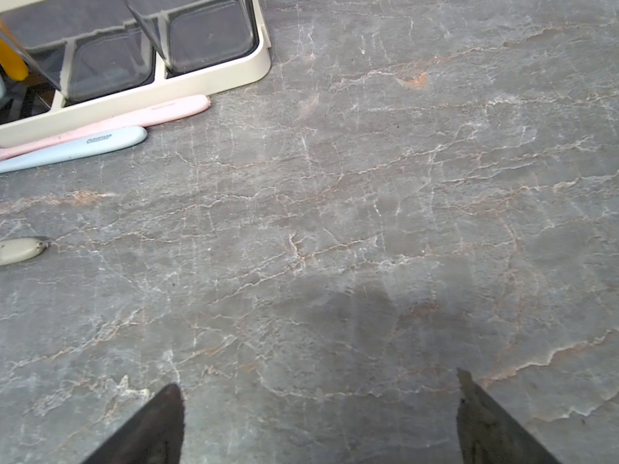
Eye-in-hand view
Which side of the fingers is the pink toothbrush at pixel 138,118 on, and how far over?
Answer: 13.2 cm to the left
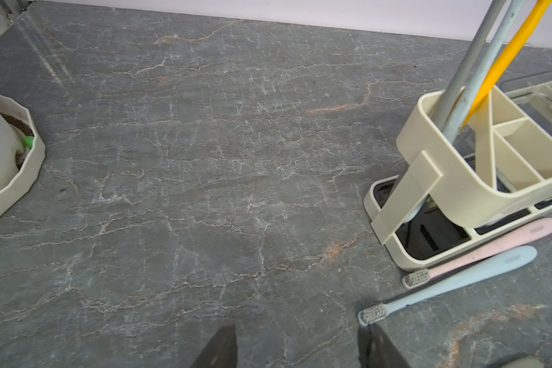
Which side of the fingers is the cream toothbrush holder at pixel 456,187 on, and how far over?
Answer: 9.5 cm to the right
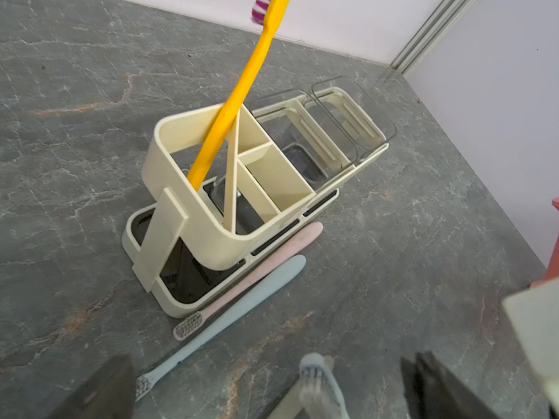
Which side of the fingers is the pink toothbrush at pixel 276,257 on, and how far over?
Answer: 1.2 cm to the right
